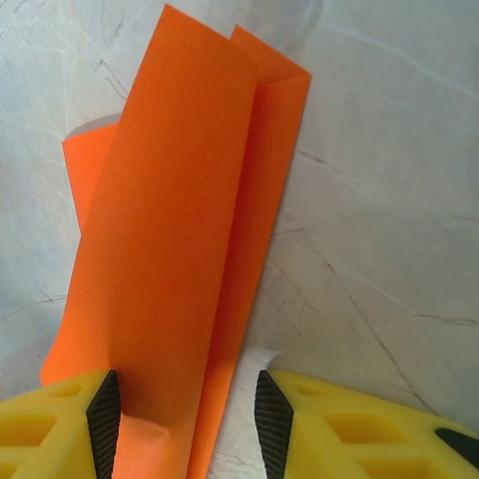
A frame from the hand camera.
Aiming the tool tip at the paper at pixel <191, 172> without moving forward requires 0.000m right and 0.050m up.
Along the tool axis, the paper at pixel <191, 172> sits beyond the tool tip by 0.008m.
